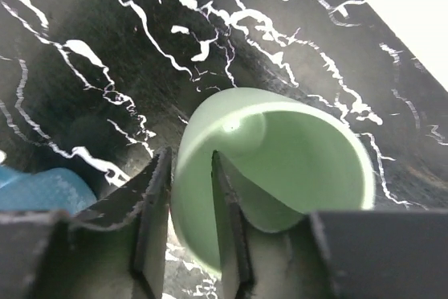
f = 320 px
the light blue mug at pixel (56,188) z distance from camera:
18.6 centimeters
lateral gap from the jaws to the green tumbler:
right by 5.9 centimeters
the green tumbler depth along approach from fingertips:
1.8 centimeters
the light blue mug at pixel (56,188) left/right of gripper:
left
